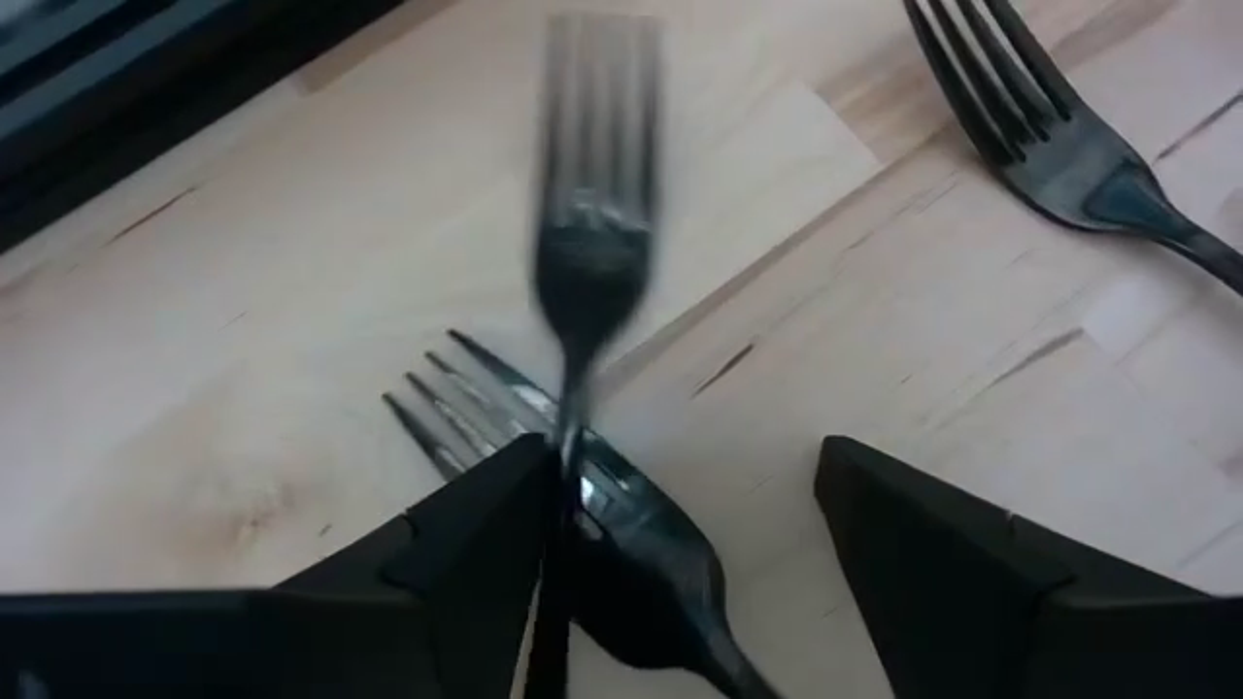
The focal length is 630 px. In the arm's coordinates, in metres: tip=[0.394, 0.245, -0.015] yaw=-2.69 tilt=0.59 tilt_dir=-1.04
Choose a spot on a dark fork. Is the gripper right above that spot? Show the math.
Dark fork: pixel (1063, 162)
Going straight down, the gripper lands at: (686, 465)
Error right in the picture ≈ 0.059 m
Error up in the picture ≈ 0.045 m
Picture right, in the arm's axes = (cos(yaw), sin(yaw)) = (cos(-2.69), sin(-2.69)) = (-0.900, -0.436)
Picture up, in the arm's axes = (-sin(yaw), cos(yaw)) = (0.436, -0.900)
Move = error right · picture right + error up · picture up = 0.059 · (-0.900, -0.436) + 0.045 · (0.436, -0.900) = (-0.033, -0.066) m
Target = tip + move = (0.394, 0.245) + (-0.033, -0.066) = (0.361, 0.179) m
Length of the move = √((-0.033)² + (-0.066)²) = 0.074 m
Lined up (within 0.02 m)? 0.074 ≥ 0.02, so no
